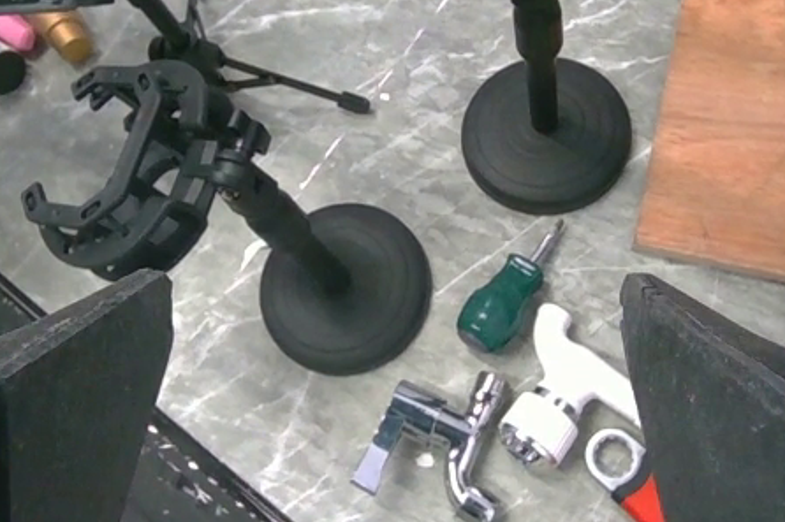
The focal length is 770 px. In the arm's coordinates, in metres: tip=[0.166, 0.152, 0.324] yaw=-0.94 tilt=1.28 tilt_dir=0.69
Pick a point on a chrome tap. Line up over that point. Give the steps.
Chrome tap: at (419, 415)
Spot straight below the gripper: (512, 427)
Gap right in the image ~ -0.053 m
Gap up in the image ~ 0.009 m
Image right, in the arm's axes = (cos(yaw), sin(yaw)) = (cos(-0.94), sin(-0.94)) = (0.590, -0.808)
Image up, in the arm's axes = (-sin(yaw), cos(yaw)) = (0.808, 0.590)
Move = gap right * image right + gap up * image up = -0.053 * (0.590, -0.808) + 0.009 * (0.808, 0.590) = (-0.024, 0.048) m
Target = tip + move = (0.166, 0.152) + (-0.024, 0.048) = (0.142, 0.200) m
Length of the move = sqrt((-0.024)**2 + 0.048**2) = 0.054 m
Lined up before the move (within 0.02 m)? 0.054 >= 0.02, so no
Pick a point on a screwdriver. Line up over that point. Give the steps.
Screwdriver: at (491, 319)
Spot straight below the gripper: (512, 427)
Gap right in the image ~ -0.010 m
Gap up in the image ~ 0.061 m
Image right, in the arm's axes = (cos(yaw), sin(yaw)) = (cos(-0.94), sin(-0.94)) = (0.590, -0.808)
Image up, in the arm's axes = (-sin(yaw), cos(yaw)) = (0.808, 0.590)
Move = gap right * image right + gap up * image up = -0.010 * (0.590, -0.808) + 0.061 * (0.808, 0.590) = (0.043, 0.044) m
Target = tip + move = (0.166, 0.152) + (0.043, 0.044) = (0.209, 0.196) m
Length of the move = sqrt(0.043**2 + 0.044**2) = 0.062 m
Lined up before the move (within 0.02 m)? 0.062 >= 0.02, so no
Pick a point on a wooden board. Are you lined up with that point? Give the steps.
Wooden board: at (731, 187)
Spot straight below the gripper: (512, 427)
Gap right in the image ~ 0.136 m
Gap up in the image ~ 0.139 m
Image right, in the arm's axes = (cos(yaw), sin(yaw)) = (cos(-0.94), sin(-0.94)) = (0.590, -0.808)
Image up, in the arm's axes = (-sin(yaw), cos(yaw)) = (0.808, 0.590)
Move = gap right * image right + gap up * image up = 0.136 * (0.590, -0.808) + 0.139 * (0.808, 0.590) = (0.193, -0.028) m
Target = tip + move = (0.166, 0.152) + (0.193, -0.028) = (0.359, 0.124) m
Length of the move = sqrt(0.193**2 + (-0.028)**2) = 0.195 m
Lined up (within 0.02 m)? 0.195 >= 0.02, so no
